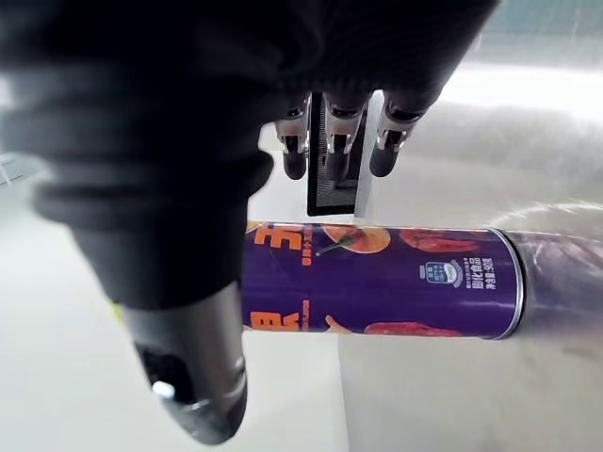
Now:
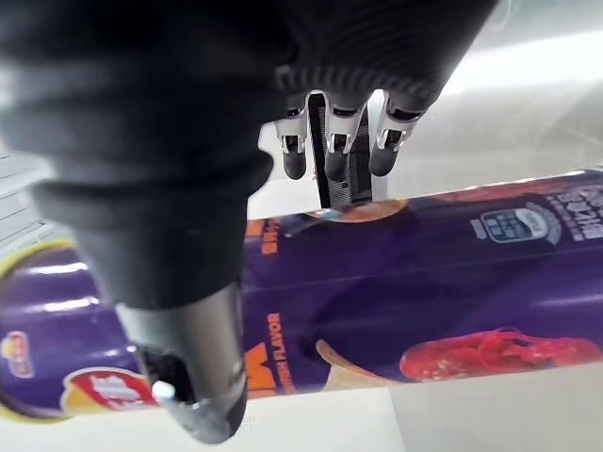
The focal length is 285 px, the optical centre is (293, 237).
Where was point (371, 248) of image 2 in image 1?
[370, 281]
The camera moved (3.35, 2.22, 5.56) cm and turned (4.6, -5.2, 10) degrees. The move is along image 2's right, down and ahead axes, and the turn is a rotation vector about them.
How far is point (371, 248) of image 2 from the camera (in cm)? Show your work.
In image 1: (370, 281)
Lens distortion: small
Without the rotation = (370, 281) rotated by (-4.6, 5.2, -10) degrees = (409, 289)
Disparity in y = 289 - 248 = 41 px
Pixels from centre = 289 - 237 = 52 px
Depth = (focal length × move down - pixels from centre × move ahead) / disparity = (285 × 2.22 - 52 × 5.56) / 41 = (632.7 - 289.12) / 41 = 343.58 / 41 = 8.4 cm
